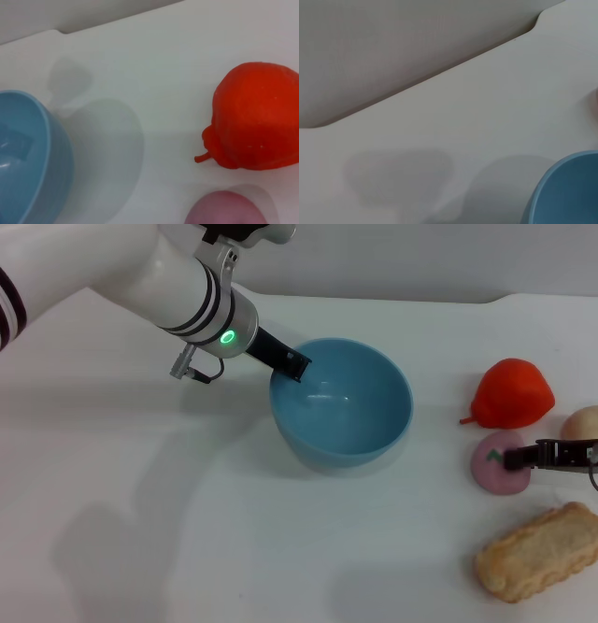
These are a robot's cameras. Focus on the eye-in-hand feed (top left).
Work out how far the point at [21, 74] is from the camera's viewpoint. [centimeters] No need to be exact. 50 cm
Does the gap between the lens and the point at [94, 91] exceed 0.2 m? yes
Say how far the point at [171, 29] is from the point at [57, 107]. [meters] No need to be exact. 0.20 m
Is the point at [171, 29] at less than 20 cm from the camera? no
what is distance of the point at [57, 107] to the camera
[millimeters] 424 mm
